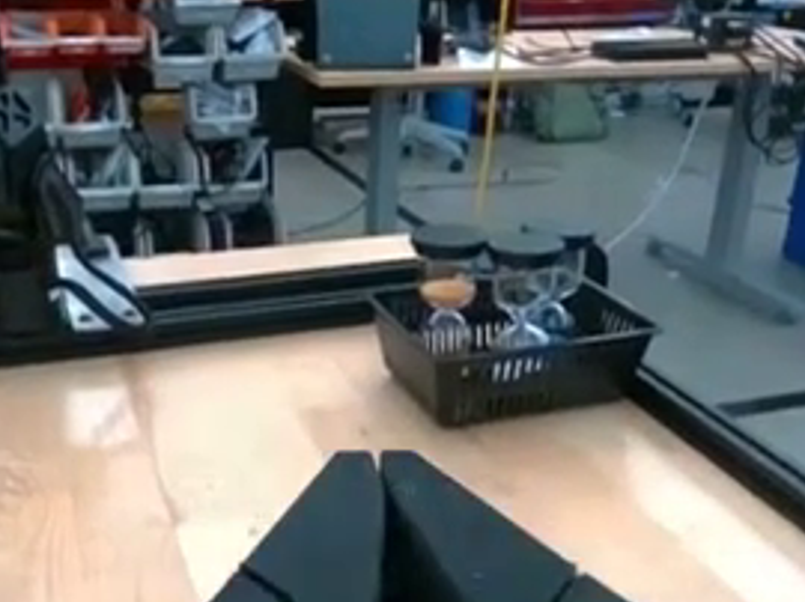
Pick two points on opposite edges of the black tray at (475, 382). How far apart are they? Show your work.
True span: about 15.9 cm
Opposite edges: (384, 359), (644, 350)
Span in the image = sqrt((644 - 384)^2 + (359 - 350)^2) = 260 px
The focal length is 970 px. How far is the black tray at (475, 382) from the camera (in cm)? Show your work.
Distance from the camera = focal length * true span / span in the image = 970 * 15.9 / 260 = 59.3 cm
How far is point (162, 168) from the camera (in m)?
2.34
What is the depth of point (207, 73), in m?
2.18
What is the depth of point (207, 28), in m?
2.17
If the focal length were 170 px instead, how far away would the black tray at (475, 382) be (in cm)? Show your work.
Distance from the camera = focal length * true span / span in the image = 170 * 15.9 / 260 = 10.4 cm
